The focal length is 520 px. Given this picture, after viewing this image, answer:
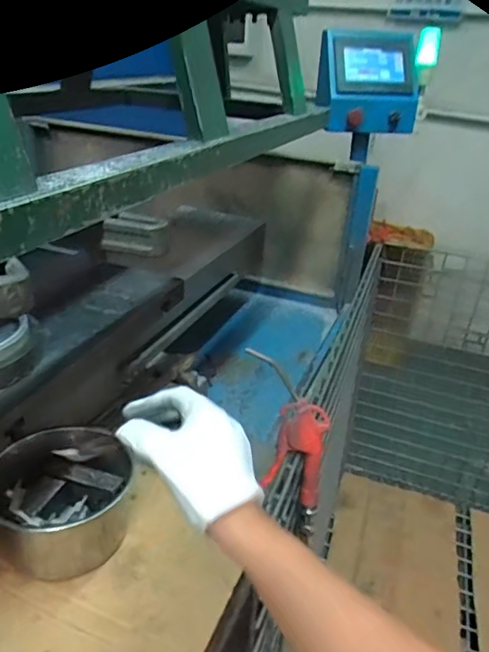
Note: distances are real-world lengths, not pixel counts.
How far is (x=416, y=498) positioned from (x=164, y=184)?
1385mm

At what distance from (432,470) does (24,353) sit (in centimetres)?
137.6

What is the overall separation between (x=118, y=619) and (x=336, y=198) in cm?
100.7

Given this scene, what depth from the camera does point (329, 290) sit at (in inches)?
53.38

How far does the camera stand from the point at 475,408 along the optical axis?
150.0 centimetres

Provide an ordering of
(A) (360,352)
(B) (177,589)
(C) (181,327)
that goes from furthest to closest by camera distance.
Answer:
(A) (360,352) → (C) (181,327) → (B) (177,589)

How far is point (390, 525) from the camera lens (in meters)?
1.475

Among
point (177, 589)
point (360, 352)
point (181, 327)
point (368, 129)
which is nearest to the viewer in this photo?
point (177, 589)

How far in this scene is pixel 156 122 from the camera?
1166mm

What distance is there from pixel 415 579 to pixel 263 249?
0.956 m

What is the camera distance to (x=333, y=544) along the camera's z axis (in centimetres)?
146.1

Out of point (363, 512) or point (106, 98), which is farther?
point (363, 512)

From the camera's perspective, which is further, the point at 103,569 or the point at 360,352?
the point at 360,352

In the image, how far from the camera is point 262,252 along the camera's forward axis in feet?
4.573

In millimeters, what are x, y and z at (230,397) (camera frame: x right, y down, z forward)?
(-29, 151, 1100)

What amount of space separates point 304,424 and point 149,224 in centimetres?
30.3

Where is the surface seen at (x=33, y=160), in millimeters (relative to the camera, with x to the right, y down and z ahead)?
(-646, -508, 1590)

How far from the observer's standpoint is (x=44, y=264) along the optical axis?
0.797 metres

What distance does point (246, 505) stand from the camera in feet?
1.167

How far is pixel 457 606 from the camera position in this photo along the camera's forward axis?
1.312 m

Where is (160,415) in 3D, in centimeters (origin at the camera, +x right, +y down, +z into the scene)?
(-6.5, 6.9, 40.0)

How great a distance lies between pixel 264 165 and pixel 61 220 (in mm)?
1014

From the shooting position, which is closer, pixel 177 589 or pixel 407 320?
pixel 177 589
